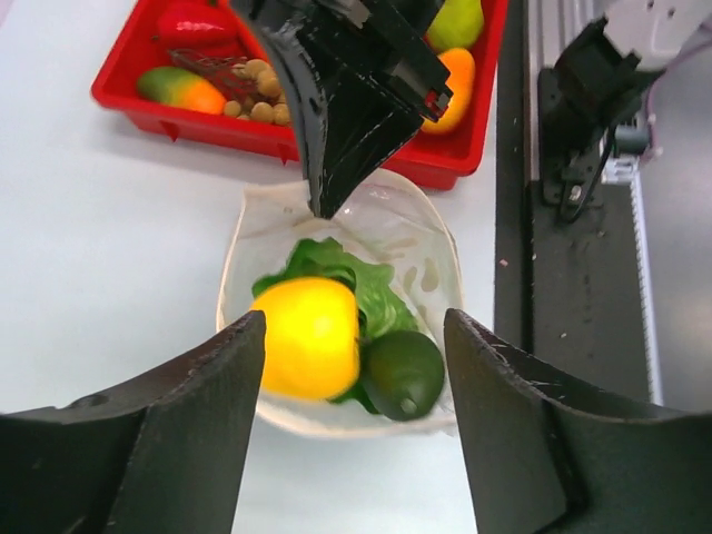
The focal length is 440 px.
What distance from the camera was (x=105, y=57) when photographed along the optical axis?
584mm

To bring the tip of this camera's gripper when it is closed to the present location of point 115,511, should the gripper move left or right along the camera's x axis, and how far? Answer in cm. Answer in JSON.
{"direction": "left", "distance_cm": 3.4}

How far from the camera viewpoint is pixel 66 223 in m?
0.50

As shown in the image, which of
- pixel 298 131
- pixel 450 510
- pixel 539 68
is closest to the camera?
pixel 298 131

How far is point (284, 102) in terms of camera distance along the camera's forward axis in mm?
512

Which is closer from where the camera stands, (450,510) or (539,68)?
(450,510)

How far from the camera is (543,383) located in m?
0.09

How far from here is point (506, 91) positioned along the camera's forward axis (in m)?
0.57

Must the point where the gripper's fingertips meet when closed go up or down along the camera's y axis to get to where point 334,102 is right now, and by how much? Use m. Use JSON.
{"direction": "up", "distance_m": 0.091}

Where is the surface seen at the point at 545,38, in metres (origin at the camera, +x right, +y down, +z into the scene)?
(0.253, -0.299, 0.581)

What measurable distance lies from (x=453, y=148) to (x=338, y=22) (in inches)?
14.14

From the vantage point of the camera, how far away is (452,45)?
0.53 metres

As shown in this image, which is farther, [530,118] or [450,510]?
[530,118]

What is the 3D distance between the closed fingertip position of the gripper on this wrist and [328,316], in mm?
102

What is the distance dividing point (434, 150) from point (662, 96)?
310mm

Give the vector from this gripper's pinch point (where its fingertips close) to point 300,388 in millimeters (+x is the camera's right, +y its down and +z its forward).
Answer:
(-30, 53, 92)

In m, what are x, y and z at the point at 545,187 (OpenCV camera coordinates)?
(0.217, -0.086, 0.500)

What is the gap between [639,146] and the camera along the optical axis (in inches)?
20.64

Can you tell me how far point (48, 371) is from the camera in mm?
441

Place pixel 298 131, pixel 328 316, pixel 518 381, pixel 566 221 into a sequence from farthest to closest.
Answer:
pixel 566 221, pixel 328 316, pixel 298 131, pixel 518 381

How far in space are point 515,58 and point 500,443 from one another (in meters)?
0.61

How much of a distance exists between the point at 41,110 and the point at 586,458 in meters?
0.69

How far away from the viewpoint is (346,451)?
1.371ft

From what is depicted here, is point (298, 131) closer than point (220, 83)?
Yes

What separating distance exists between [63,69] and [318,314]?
0.57 metres

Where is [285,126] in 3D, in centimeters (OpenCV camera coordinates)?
(-8.4, -15.9, 51.0)

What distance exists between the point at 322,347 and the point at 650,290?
405 mm
